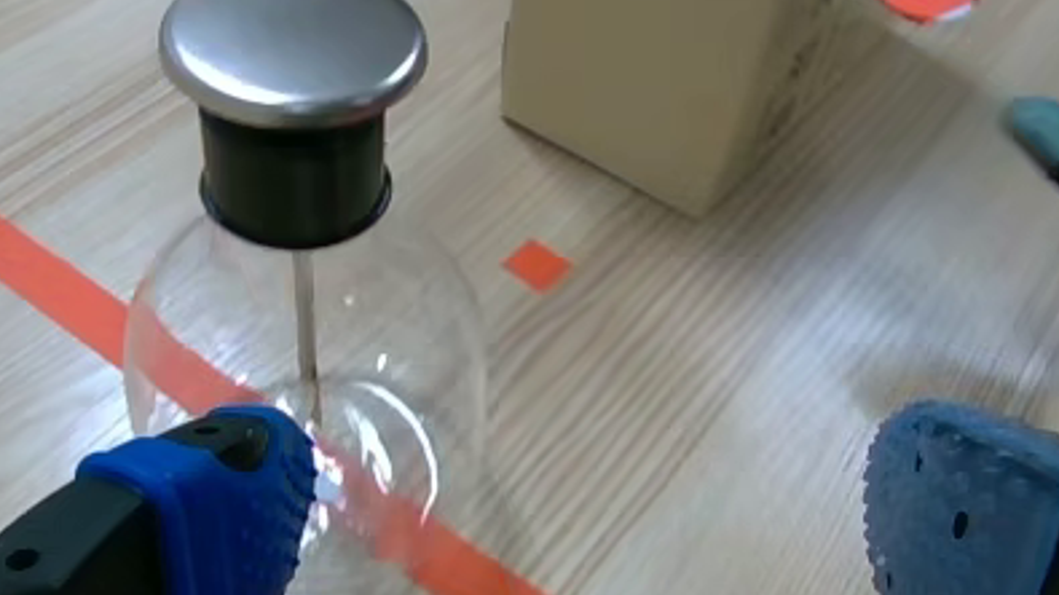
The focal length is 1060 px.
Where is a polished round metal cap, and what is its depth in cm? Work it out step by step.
Pixel: (280, 44)
Opposite edges: (162, 46), (424, 46)
Span in the image = 424 - 162 = 262 px
True span: about 4.7 cm
Depth = focal length * true span / span in the image = 1060 * 4.7 / 262 = 19.0 cm
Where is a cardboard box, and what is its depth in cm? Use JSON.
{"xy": [668, 62], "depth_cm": 35.8}
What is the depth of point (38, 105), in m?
0.404
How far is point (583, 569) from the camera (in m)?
0.306
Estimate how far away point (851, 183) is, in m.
0.418
